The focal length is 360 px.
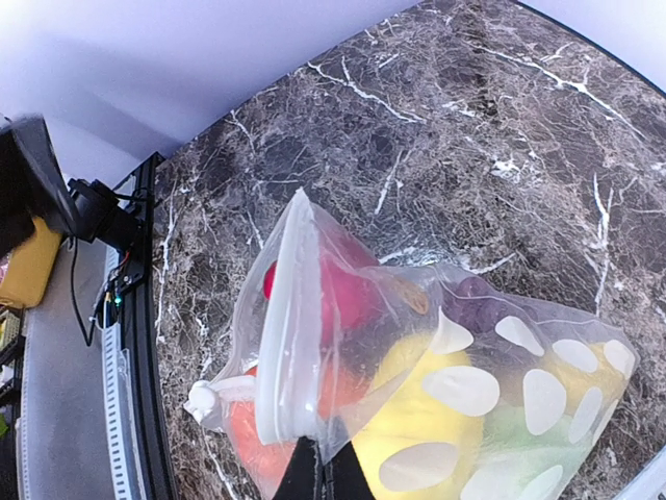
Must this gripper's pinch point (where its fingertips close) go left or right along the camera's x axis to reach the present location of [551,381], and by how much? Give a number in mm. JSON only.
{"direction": "right", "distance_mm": 147}

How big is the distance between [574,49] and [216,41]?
0.561 meters

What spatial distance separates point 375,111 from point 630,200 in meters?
0.317

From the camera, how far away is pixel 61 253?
2.279 feet

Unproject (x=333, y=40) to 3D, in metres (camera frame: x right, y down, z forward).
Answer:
(0.018, -0.384, 0.573)

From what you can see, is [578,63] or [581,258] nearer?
[581,258]

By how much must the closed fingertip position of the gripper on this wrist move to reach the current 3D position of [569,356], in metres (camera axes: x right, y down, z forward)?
(0.172, 0.022, 0.108)

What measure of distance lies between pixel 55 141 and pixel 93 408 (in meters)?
0.525

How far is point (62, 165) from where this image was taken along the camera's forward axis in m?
0.618

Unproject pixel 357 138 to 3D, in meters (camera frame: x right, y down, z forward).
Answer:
(0.042, -0.139, 0.424)

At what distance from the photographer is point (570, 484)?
17.9cm

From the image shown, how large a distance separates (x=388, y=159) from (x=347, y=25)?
1.162 ft

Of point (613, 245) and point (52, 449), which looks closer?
point (613, 245)

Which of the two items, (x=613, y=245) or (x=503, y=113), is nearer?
(x=613, y=245)

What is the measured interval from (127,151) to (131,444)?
0.562m

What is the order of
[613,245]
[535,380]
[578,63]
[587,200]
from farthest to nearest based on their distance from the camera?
[578,63]
[587,200]
[613,245]
[535,380]

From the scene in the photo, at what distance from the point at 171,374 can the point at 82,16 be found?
1.883 ft

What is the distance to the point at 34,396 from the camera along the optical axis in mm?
516

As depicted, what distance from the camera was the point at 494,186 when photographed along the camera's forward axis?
12.44 inches

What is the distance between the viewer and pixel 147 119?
0.606 metres

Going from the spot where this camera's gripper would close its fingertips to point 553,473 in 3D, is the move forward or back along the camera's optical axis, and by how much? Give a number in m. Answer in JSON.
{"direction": "forward", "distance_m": 0.075}

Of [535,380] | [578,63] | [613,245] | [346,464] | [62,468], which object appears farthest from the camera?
[62,468]

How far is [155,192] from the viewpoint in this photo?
0.592 meters

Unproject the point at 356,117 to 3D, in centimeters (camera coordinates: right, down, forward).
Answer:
(4.3, -17.5, 44.4)

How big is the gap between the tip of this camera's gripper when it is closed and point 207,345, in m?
0.321

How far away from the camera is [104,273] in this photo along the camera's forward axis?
55.2cm

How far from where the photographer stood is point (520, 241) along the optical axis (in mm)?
282
